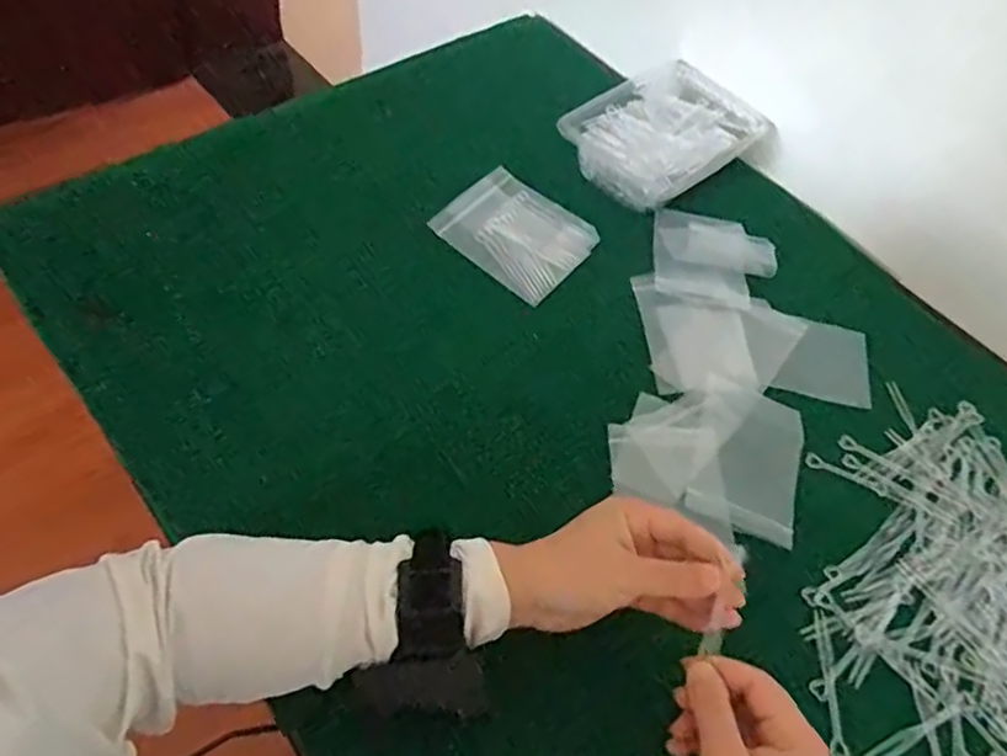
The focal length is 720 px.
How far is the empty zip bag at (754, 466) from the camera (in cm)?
53.0
